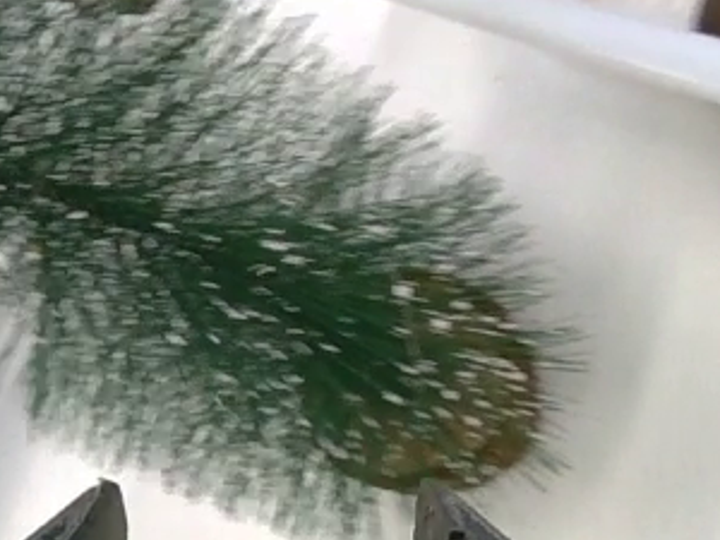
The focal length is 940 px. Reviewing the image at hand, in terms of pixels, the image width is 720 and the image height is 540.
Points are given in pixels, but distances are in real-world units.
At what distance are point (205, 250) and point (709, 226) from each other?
0.175 meters

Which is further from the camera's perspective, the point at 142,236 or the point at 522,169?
the point at 522,169

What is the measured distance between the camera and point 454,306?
26.5cm

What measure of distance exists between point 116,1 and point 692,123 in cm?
20.6

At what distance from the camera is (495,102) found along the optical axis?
377mm

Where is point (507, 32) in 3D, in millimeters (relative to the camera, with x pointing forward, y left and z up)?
(255, -38, 61)

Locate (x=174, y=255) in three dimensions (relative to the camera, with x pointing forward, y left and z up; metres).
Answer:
(0.222, 0.044, 0.003)

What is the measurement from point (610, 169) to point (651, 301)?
52 mm

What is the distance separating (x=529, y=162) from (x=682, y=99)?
0.056m

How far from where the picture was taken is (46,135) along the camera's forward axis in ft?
0.681

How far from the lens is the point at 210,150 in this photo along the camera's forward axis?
0.222m

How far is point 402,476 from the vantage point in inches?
10.78

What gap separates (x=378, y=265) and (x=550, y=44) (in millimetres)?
70

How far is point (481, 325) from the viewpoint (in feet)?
0.905

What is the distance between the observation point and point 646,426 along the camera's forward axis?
0.983 feet

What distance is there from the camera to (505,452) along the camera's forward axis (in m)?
0.301

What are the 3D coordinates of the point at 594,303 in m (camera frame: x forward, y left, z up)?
(0.325, -0.079, -0.012)

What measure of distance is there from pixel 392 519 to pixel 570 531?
65mm

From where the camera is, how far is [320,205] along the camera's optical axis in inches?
9.26
